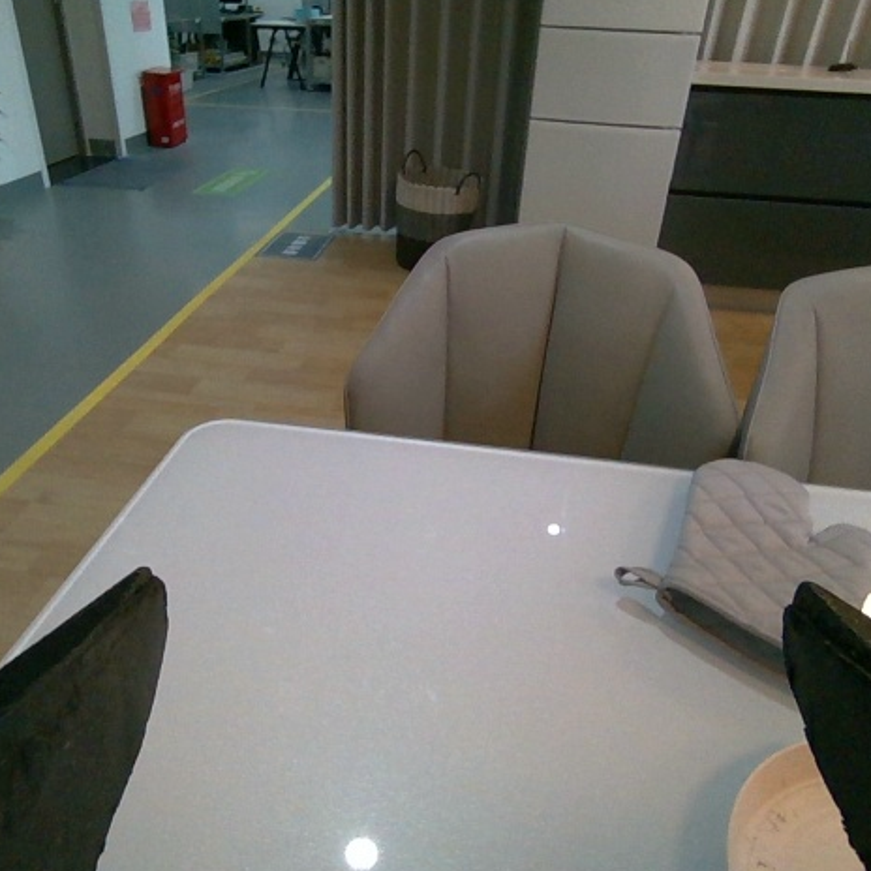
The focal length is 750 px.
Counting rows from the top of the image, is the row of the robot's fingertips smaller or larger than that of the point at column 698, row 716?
Smaller
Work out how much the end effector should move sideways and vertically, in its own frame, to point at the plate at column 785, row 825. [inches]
Right 8.4in and down 13.2in
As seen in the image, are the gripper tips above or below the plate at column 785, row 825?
Above
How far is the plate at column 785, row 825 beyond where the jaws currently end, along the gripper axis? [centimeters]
18.3cm
